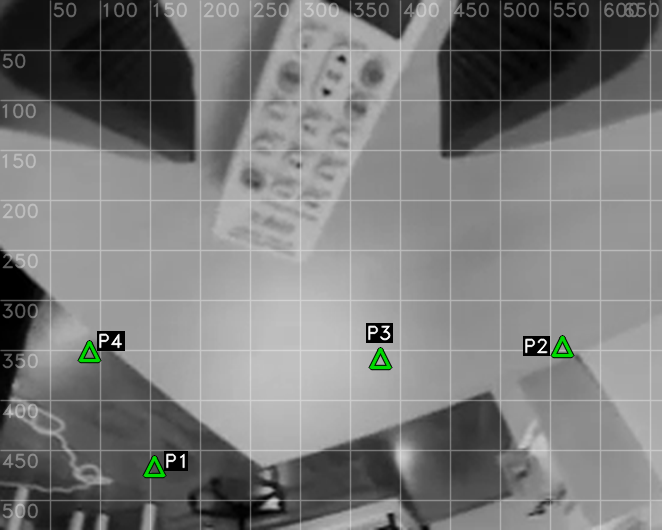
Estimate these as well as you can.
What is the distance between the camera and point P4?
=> 105.8 centimeters
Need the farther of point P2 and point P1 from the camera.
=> point P1
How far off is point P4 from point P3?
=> 120.9 centimeters
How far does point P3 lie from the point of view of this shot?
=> 21.3 centimeters
